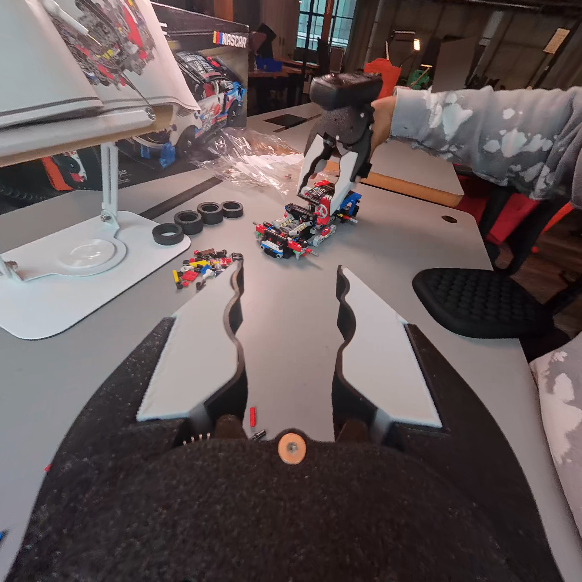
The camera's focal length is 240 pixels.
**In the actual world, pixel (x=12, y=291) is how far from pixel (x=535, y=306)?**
Close to 67.1 cm.

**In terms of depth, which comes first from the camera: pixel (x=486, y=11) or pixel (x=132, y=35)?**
Going with pixel (x=132, y=35).

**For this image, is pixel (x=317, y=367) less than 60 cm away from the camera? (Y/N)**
Y

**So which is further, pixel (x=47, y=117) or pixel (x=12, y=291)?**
Pixel (x=12, y=291).

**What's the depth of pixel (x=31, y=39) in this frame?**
17.4 cm.

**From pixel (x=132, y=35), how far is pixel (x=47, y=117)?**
About 14.0 cm.

